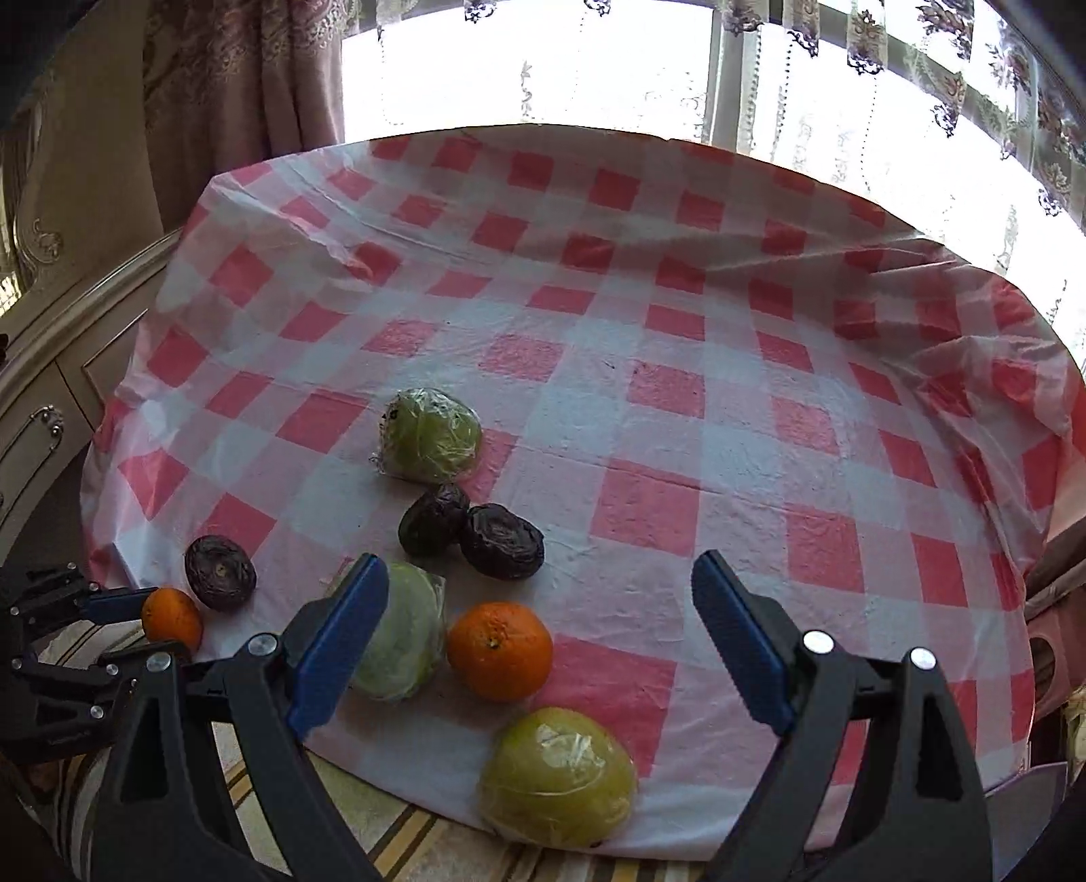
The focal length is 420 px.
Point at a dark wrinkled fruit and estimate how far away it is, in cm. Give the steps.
Position in the image: (499, 543)
Edge pixels: (466, 523), (539, 568)
Size in pixels = √((539 − 466)² + (568 − 523)²) = 86 px
Actual size ≈ 3.8 cm
Depth = focal length × actual size ÷ size in pixels = 420 × 3.8 ÷ 86 = 18.6 cm
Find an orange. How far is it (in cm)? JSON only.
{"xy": [499, 644], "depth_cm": 14.1}
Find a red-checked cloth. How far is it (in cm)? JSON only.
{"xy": [696, 347], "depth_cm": 34.2}
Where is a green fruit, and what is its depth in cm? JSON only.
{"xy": [560, 782], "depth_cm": 10.7}
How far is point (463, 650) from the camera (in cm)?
14.1
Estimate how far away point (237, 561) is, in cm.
17.1
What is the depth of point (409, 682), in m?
0.126
